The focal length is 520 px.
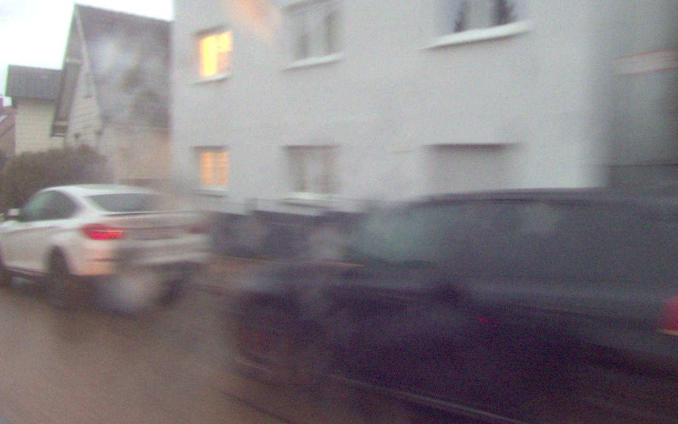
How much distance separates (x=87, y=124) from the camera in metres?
20.7

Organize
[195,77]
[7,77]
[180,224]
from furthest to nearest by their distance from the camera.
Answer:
[7,77], [195,77], [180,224]

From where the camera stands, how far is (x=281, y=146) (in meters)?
10.2

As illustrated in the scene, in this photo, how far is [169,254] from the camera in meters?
7.02

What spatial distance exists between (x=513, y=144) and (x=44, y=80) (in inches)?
1314

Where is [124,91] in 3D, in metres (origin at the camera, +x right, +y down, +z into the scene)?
(-7.81, -4.28, 19.21)

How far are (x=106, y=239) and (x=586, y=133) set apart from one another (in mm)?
5995

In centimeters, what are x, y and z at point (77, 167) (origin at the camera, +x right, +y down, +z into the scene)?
(-846, -145, 1728)

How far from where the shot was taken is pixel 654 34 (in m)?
4.95

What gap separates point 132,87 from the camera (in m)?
19.5

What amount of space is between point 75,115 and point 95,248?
711 inches

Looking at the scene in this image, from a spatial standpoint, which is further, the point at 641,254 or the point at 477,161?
the point at 477,161

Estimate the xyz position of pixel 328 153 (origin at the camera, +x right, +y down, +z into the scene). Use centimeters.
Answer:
(-19, -106, 957)

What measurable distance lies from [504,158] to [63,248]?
586 cm

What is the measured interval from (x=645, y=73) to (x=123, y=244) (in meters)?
6.20

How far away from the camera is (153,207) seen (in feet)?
22.6

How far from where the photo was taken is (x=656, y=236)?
2.40m

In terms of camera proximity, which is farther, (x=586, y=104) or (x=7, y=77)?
(x=7, y=77)

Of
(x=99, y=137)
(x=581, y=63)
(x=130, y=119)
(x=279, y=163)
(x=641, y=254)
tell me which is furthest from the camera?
(x=99, y=137)

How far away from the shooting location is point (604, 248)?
254cm

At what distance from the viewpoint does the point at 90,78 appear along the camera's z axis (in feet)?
68.6

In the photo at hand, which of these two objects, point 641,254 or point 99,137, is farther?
point 99,137

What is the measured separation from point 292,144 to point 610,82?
5.64 metres
